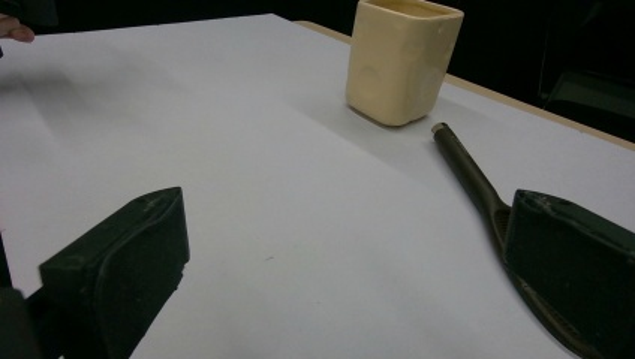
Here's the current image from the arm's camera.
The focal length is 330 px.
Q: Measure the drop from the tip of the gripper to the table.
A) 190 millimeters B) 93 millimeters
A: B
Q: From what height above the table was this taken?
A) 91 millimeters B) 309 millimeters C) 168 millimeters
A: C
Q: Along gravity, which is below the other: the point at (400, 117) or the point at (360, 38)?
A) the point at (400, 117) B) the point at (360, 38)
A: A
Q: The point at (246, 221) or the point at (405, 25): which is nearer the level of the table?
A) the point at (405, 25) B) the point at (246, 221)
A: B
